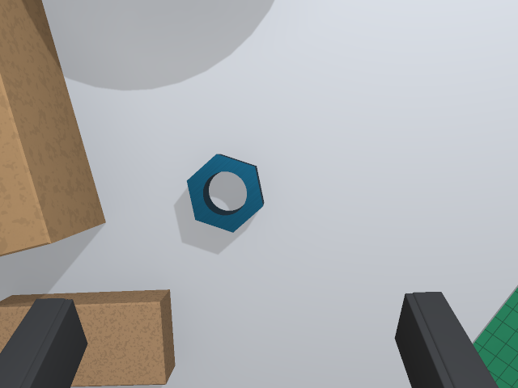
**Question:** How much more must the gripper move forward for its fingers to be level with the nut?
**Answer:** 0.083 m

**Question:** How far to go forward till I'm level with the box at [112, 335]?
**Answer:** 0.053 m

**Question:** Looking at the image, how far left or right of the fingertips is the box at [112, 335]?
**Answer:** left 0.063 m

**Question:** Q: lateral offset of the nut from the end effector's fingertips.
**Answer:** left 0.018 m

